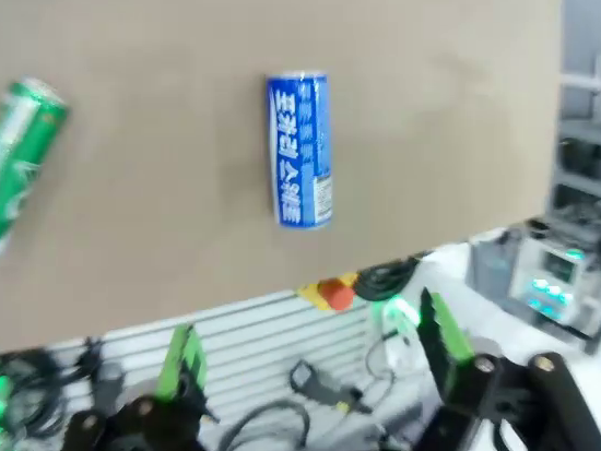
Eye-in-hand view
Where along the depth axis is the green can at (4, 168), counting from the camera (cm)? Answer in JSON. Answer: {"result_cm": 21.4}
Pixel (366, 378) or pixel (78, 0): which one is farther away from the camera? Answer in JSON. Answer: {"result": "pixel (366, 378)"}
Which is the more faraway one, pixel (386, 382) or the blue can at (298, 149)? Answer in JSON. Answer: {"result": "pixel (386, 382)"}
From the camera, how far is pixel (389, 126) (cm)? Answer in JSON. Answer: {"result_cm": 41.0}
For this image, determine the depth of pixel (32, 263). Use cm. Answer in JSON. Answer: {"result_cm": 28.4}
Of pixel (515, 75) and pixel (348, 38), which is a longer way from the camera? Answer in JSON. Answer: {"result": "pixel (515, 75)"}
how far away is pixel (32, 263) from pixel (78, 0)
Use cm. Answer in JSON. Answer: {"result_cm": 22.2}
